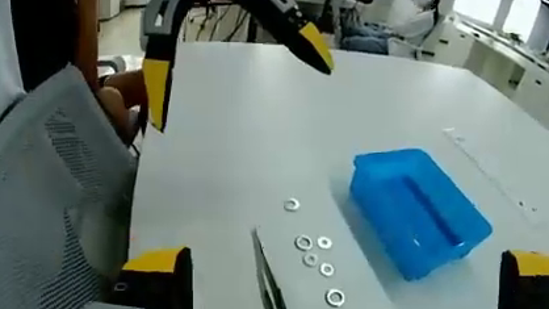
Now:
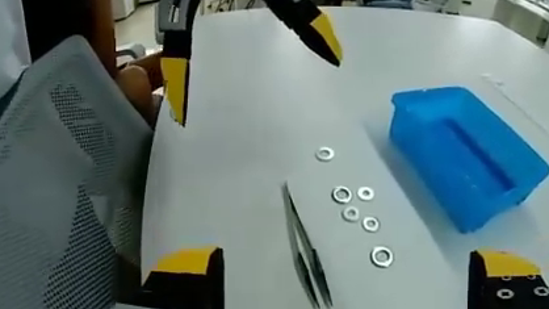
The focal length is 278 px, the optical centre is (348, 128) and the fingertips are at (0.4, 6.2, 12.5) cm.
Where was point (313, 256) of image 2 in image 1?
[277, 294]
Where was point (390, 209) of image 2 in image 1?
[345, 258]
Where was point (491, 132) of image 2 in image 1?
[442, 192]
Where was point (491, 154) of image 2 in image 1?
[441, 212]
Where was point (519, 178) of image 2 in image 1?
[463, 235]
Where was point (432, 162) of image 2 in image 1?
[385, 219]
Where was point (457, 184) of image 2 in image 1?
[405, 239]
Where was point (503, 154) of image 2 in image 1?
[450, 213]
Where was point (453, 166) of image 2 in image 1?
[403, 222]
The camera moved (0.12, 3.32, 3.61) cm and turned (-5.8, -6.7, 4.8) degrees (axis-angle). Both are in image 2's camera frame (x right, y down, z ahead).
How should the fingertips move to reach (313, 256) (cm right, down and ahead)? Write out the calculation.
Match in image 1: (277, 294)
Lens distortion: too large to triangulate
Estimated depth ≈ 20.3 cm
Right of the camera ≈ -2.7 cm
Down from the camera ≈ 10.2 cm
From the fingertips = (right, down, depth) − fingertips = (-2.7, 10.2, 20.3) − (0.4, 6.2, 12.5) = (-3.1, 4.0, 7.8) cm
Between the fingers? no
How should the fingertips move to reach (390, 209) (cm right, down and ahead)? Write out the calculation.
Match in image 1: (345, 258)
Lens distortion: too large to triangulate
Estimated depth ≈ 24.9 cm
Right of the camera ≈ 4.0 cm
Down from the camera ≈ 7.6 cm
From the fingertips = (right, down, depth) − fingertips = (4.0, 7.6, 24.9) − (0.4, 6.2, 12.5) = (3.6, 1.4, 12.4) cm
Between the fingers? no
